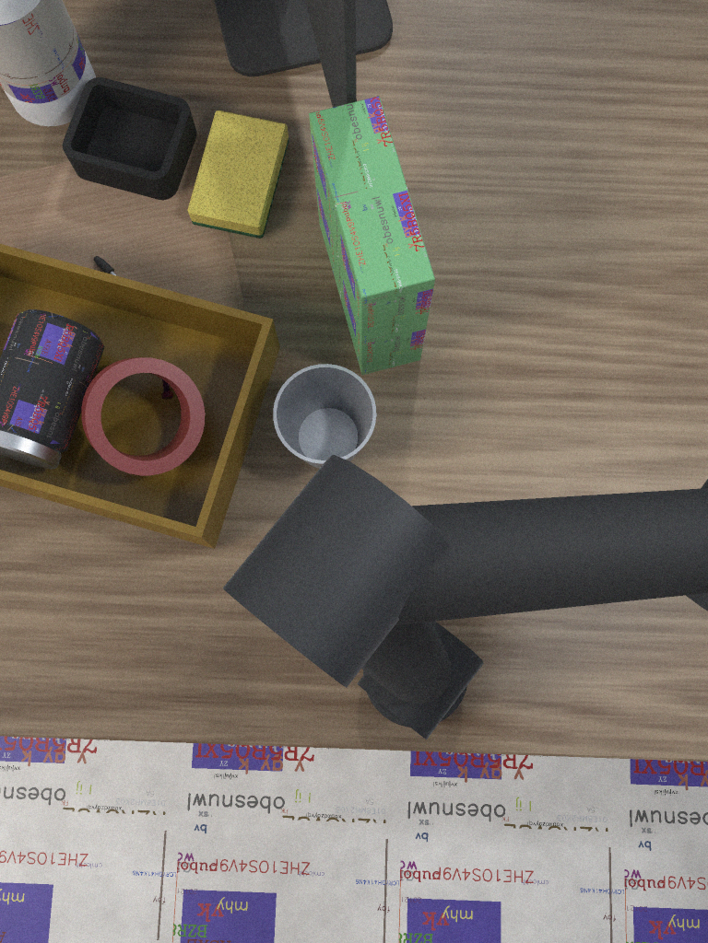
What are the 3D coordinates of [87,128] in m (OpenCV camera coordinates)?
(-0.259, -0.334, 0.951)

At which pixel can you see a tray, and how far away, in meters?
(130, 138), 0.967 meters

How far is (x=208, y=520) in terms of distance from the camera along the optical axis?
823 mm

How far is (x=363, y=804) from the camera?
1470 mm

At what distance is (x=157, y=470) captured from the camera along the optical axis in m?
0.849

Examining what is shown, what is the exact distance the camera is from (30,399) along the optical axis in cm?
83.2

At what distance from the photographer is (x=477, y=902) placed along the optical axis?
4.725ft

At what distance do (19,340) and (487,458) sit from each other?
0.428 meters

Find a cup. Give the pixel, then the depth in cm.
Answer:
(324, 413), 90.8 cm

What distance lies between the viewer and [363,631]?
39.9 centimetres

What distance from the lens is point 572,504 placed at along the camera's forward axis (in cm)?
45.1

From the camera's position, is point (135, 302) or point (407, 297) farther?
point (135, 302)

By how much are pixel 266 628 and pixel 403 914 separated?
2.551 ft

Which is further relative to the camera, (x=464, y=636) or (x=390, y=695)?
(x=464, y=636)

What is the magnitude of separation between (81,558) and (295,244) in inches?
14.15

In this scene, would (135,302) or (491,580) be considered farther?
(135,302)

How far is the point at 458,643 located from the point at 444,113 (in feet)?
1.774

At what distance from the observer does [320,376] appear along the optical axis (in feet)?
2.776

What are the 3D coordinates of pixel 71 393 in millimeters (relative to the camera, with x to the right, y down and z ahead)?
(-246, -68, 853)
